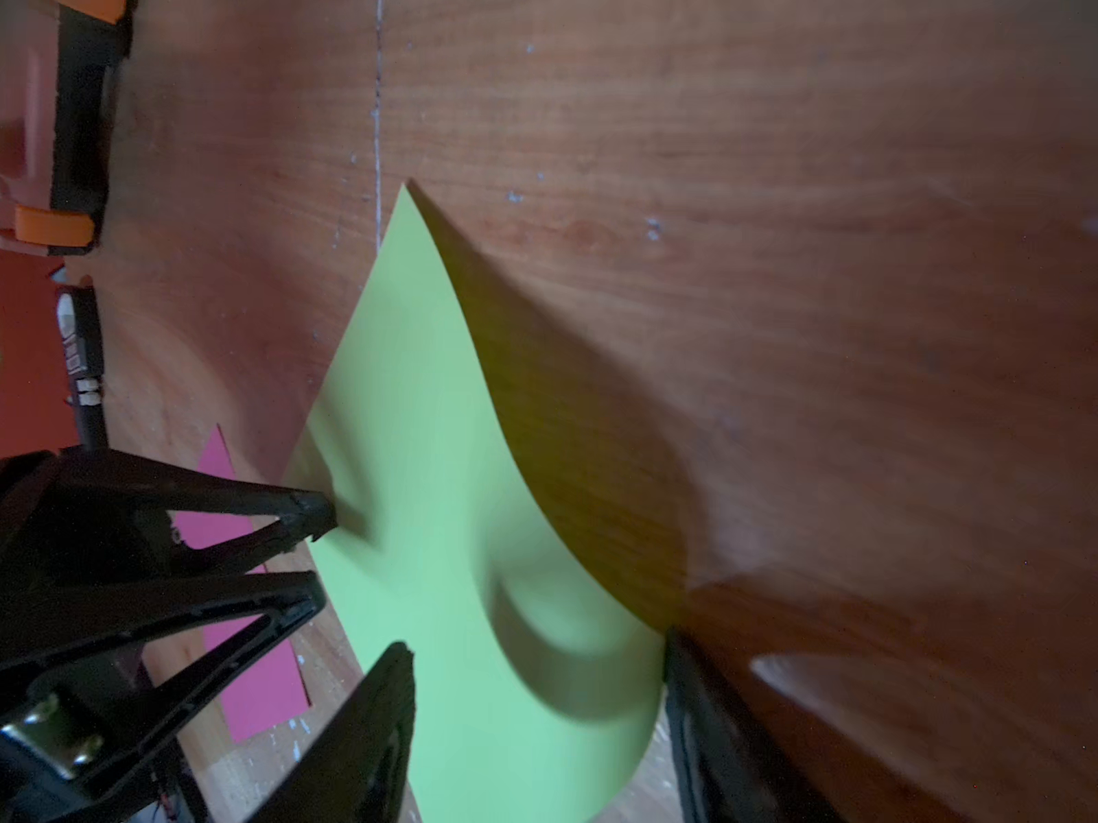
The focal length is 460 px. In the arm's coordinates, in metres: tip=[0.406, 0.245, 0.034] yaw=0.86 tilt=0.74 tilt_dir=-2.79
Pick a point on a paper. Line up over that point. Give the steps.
Paper: pixel (263, 698)
Going straight down, the gripper lands at: (595, 623)
Gap right in the image ≈ -0.217 m
Gap up in the image ≈ -0.127 m
Image right, in the arm's axes = (cos(yaw), sin(yaw)) = (cos(0.86), sin(0.86)) = (0.652, 0.758)
Image up, in the arm's axes = (-sin(yaw), cos(yaw)) = (-0.758, 0.652)
Move = gap right × image right + gap up × image up = -0.217 × (0.652, 0.758) + (-0.127) × (-0.758, 0.652) = (-0.045, -0.247) m
Target = tip + move = (0.406, 0.245) + (-0.045, -0.247) = (0.361, -0.002) m
Distance to move = √((-0.045)² + (-0.247)²) = 0.251 m
Lined up already (within 0.02 m)? 0.251 ≥ 0.02, so no
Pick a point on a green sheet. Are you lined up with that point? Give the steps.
Green sheet: pixel (447, 567)
Going straight down, the gripper lands at: (595, 623)
Gap right in the image ≈ -0.050 m
Gap up in the image ≈ -0.001 m
Image right, in the arm's axes = (cos(yaw), sin(yaw)) = (cos(0.86), sin(0.86)) = (0.652, 0.758)
Image up, in the arm's axes = (-sin(yaw), cos(yaw)) = (-0.758, 0.652)
Move = gap right × image right + gap up × image up = -0.050 × (0.652, 0.758) + (-0.001) × (-0.758, 0.652) = (-0.032, -0.039) m
Target = tip + move = (0.406, 0.245) + (-0.032, -0.039) = (0.374, 0.206) m
Distance to move = √((-0.032)² + (-0.039)²) = 0.050 m
Lined up (within 0.02 m)? 0.050 ≥ 0.02, so no
